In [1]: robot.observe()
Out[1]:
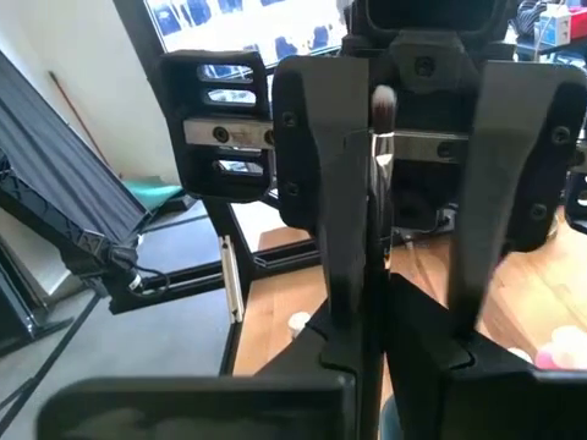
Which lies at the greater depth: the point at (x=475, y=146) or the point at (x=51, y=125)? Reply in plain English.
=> The point at (x=51, y=125) is farther.
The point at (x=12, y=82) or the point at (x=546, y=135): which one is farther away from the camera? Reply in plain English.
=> The point at (x=12, y=82), I'd say.
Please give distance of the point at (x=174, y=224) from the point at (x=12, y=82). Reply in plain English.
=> Around 1.392 meters, point to point.
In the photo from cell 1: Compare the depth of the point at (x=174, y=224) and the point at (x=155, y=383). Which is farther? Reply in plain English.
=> The point at (x=174, y=224) is the farther one.
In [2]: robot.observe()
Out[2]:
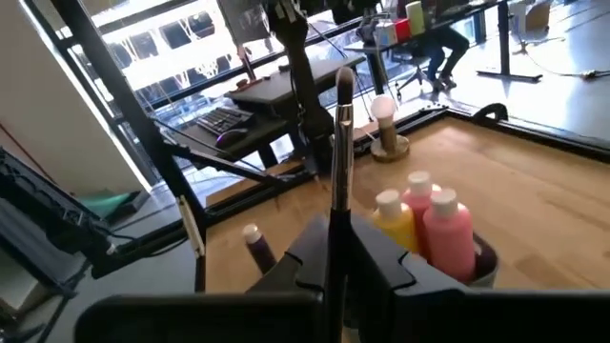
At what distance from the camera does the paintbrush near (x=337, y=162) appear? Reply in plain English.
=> The camera is 0.095 meters from the paintbrush near (x=337, y=162).
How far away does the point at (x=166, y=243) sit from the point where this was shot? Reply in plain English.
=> 0.773 meters from the camera.
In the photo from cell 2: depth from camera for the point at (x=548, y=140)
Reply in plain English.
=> I'd say 0.605 meters.
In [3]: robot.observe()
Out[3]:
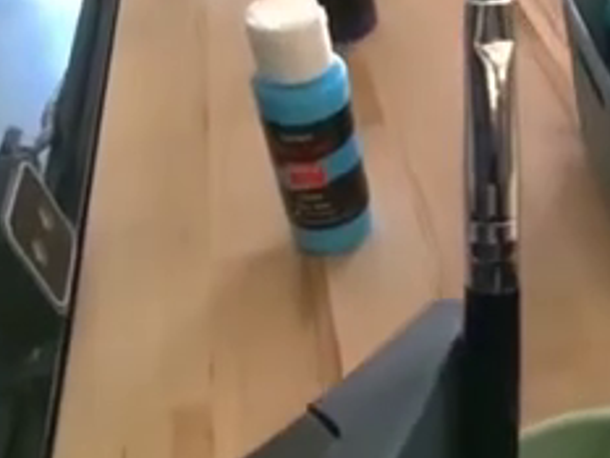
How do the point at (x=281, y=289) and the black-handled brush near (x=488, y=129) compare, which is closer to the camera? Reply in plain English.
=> The black-handled brush near (x=488, y=129), I think.
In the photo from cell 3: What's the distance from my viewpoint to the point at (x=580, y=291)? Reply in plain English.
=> The depth is 0.303 meters.
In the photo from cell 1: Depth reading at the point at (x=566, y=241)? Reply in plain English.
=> The camera is 0.589 meters from the point at (x=566, y=241).
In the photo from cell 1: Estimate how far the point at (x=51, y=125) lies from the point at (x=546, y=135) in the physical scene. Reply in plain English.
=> Best guess: 3.341 meters.
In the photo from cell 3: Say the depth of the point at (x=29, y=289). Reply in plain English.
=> It's roughly 0.319 meters from the lens.
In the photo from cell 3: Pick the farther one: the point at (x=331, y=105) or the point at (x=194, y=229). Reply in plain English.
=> It's the point at (x=194, y=229).
